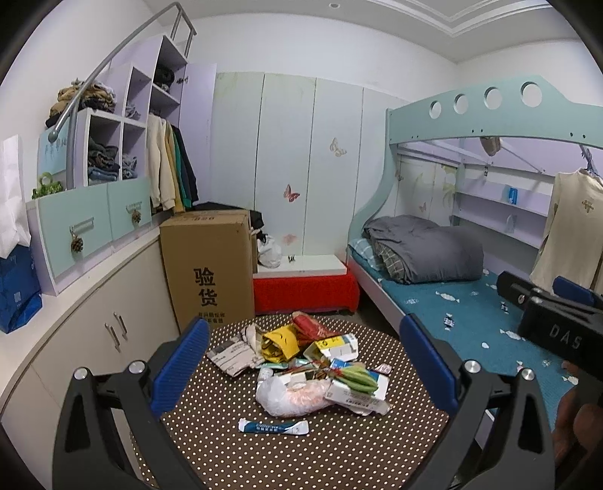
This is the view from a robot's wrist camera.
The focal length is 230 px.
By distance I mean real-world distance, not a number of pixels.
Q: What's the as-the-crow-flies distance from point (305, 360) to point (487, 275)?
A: 1.902 metres
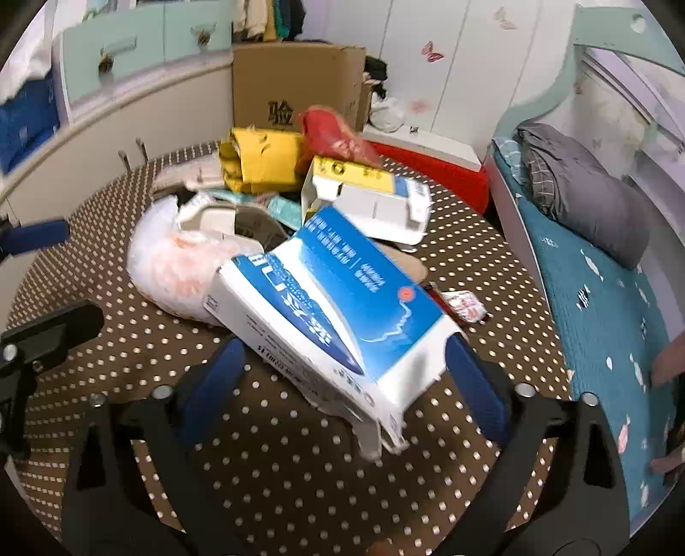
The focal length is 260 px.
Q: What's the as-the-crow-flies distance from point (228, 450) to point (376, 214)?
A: 0.181 metres
